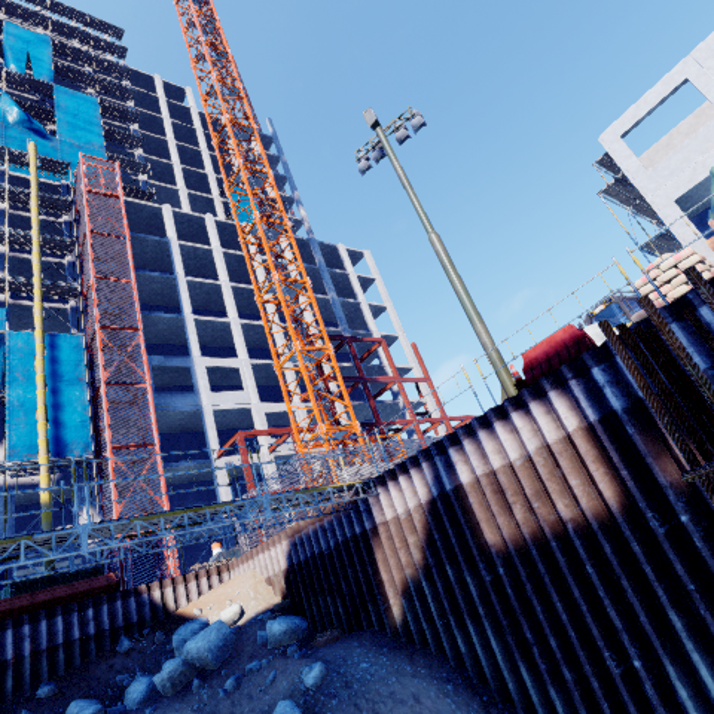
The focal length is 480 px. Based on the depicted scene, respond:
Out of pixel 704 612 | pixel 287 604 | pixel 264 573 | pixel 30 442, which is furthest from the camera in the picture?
pixel 30 442

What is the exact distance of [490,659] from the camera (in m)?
11.0

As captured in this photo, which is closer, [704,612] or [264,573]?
[704,612]

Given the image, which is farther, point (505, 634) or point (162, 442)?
point (162, 442)

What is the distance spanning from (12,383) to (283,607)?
19700mm

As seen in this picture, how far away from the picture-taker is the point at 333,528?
15637mm

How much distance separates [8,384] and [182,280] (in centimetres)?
1603

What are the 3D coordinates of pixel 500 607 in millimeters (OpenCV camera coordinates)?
(3178, 5602, 10806)

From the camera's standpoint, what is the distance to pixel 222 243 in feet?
158

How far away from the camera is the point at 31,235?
102 ft

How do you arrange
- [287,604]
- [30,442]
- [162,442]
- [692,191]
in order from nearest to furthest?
[287,604]
[692,191]
[30,442]
[162,442]

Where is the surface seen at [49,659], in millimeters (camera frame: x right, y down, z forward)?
(-10685, 10509, 16071)

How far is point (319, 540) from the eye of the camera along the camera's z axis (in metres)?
16.2

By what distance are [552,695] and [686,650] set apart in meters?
2.96

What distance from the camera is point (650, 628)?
8.56m

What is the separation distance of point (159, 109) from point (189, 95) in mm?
4523

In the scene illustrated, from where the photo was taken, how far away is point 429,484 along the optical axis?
41.3 ft

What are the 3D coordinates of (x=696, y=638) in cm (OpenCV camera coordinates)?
(558, 465, 813)

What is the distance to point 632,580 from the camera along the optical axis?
349 inches

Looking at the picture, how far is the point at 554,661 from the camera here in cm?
999

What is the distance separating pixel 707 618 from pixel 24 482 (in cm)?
2919

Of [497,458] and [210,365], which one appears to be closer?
[497,458]

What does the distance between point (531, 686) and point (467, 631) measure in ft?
5.77
